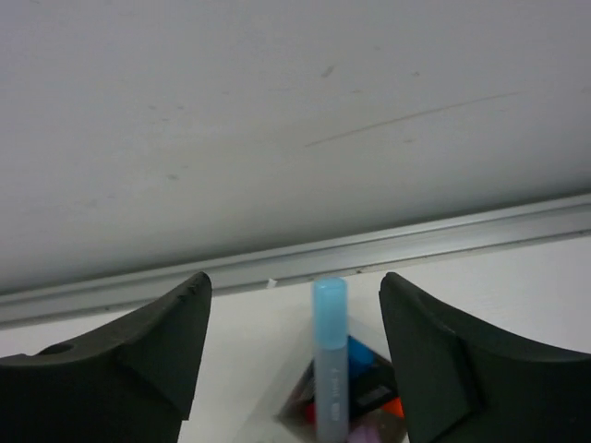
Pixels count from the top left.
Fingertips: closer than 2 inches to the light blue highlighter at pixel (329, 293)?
No

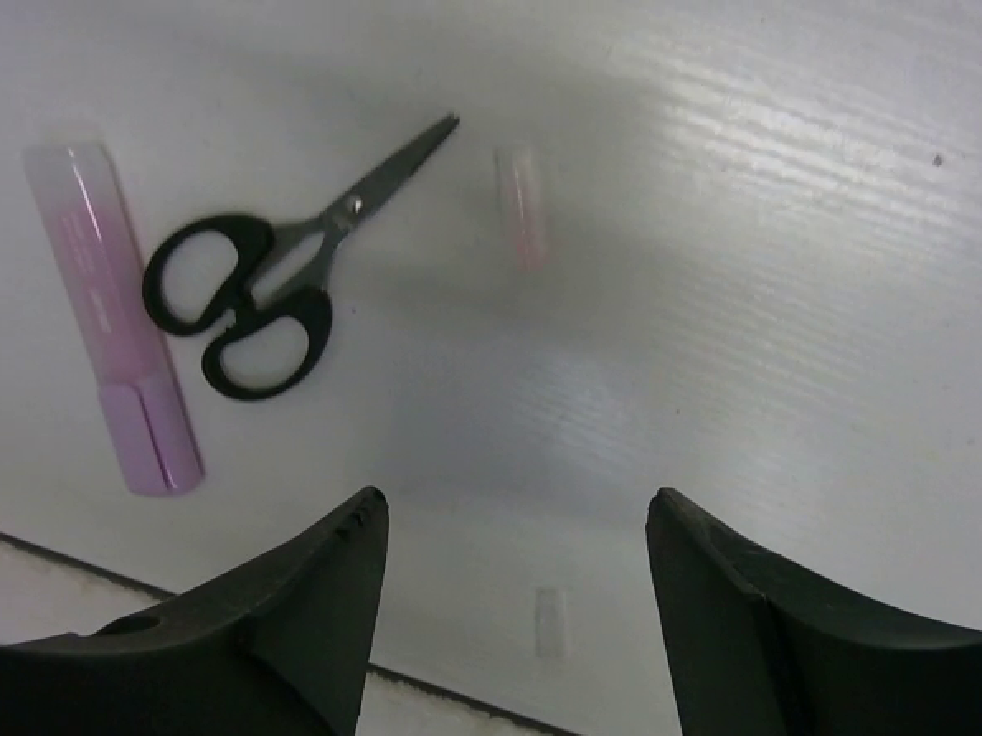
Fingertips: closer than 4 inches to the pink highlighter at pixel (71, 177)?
No

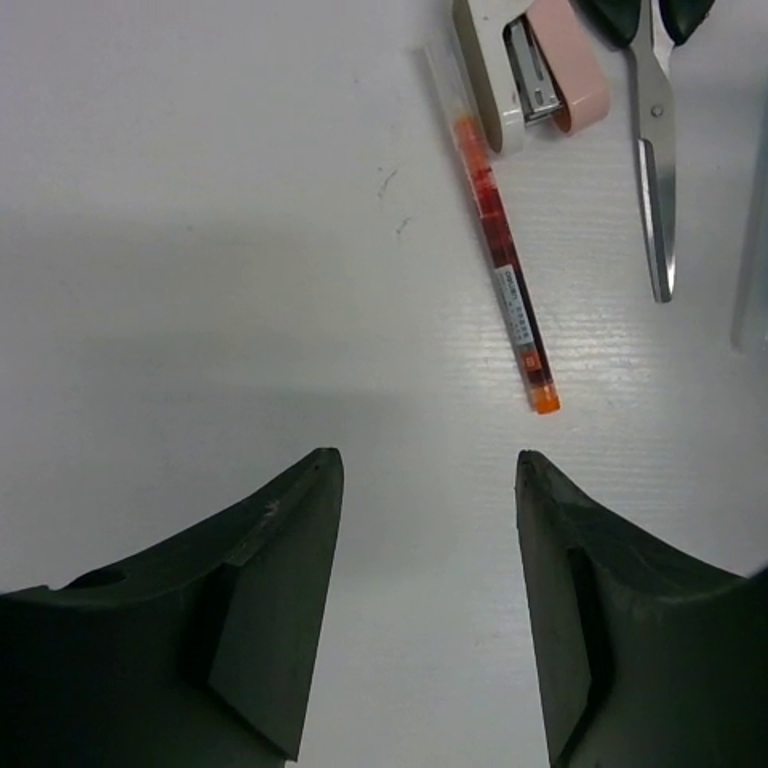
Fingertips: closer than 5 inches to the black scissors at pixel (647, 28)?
No

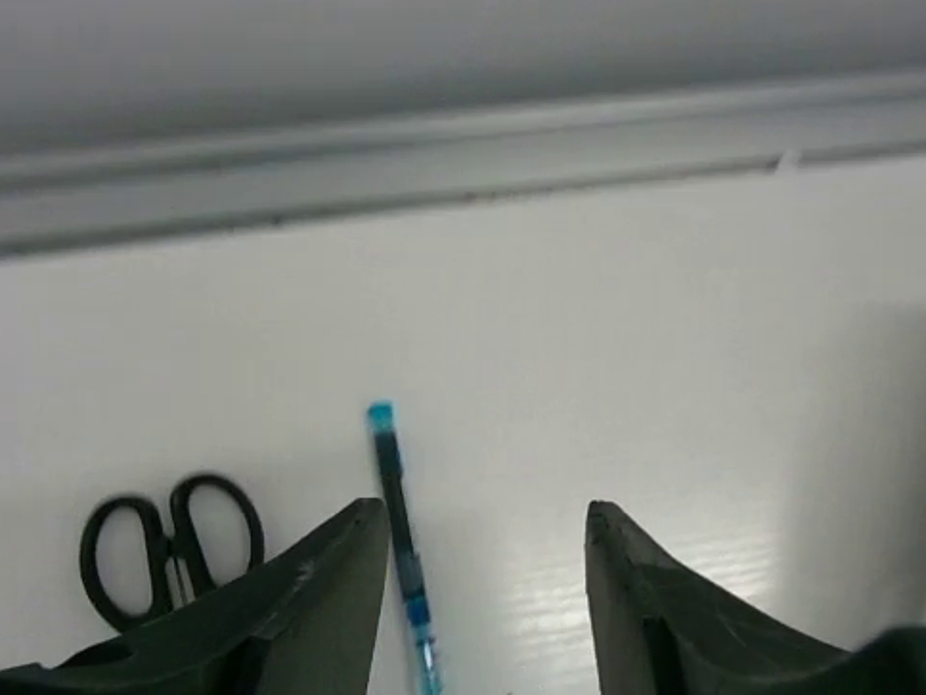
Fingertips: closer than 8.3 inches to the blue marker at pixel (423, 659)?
Yes

